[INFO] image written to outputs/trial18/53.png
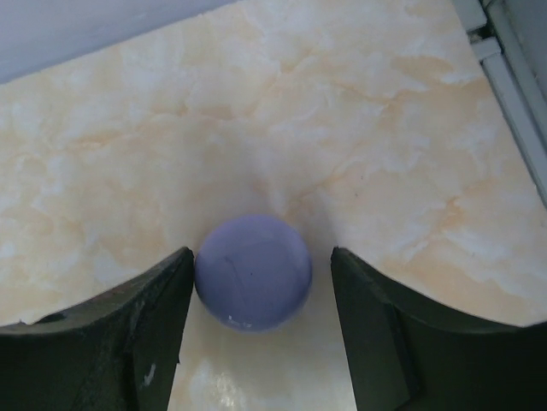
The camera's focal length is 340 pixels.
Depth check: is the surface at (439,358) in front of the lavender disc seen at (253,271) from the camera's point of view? Yep
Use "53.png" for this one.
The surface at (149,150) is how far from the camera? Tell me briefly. 15.8 centimetres, roughly.
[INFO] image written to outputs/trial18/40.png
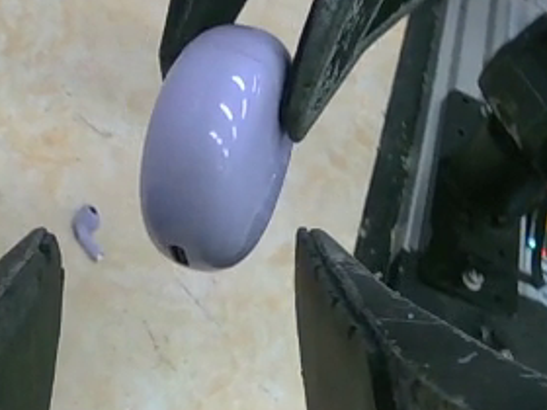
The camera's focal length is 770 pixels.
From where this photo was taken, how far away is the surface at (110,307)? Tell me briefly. Around 42.3 centimetres.
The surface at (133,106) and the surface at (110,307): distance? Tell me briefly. About 15.2 centimetres, straight-line.
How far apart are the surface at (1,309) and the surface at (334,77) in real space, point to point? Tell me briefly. It comes to 8.1 centimetres.
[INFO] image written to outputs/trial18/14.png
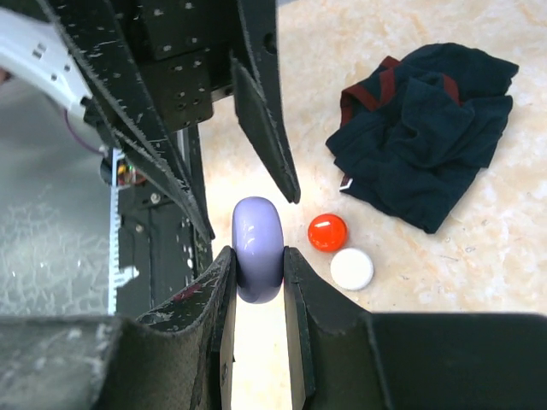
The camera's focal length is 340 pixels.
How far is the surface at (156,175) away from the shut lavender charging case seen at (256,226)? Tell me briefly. I'd say 6.4 centimetres.
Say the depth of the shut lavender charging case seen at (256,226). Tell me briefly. Close to 13.7 centimetres.
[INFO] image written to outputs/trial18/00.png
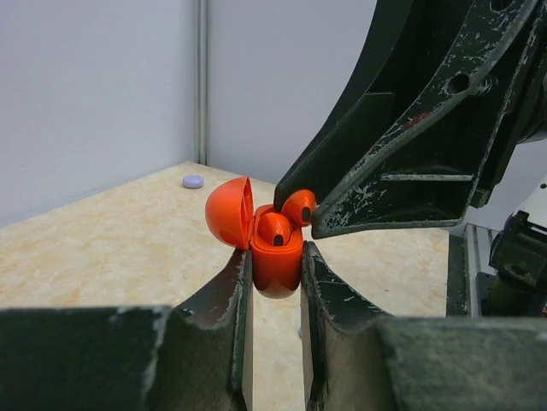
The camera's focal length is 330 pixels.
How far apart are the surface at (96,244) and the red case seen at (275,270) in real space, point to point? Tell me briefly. I'd say 52.0 centimetres.
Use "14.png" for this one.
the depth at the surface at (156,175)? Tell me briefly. Depth: 16.7 centimetres.
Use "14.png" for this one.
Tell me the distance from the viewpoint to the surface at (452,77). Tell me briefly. Roughly 40.5 centimetres.
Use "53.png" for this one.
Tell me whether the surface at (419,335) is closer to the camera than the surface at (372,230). Yep
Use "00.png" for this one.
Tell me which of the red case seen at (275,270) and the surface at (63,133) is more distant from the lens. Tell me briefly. The surface at (63,133), it's more distant.
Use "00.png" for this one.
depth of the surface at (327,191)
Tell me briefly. 15.7 centimetres, roughly.
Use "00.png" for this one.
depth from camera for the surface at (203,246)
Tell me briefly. Close to 57.5 centimetres.
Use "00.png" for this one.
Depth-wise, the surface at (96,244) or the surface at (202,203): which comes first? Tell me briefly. The surface at (96,244) is closer to the camera.
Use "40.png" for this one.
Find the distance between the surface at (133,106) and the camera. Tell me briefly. The camera is 51.1 centimetres from the surface at (133,106).
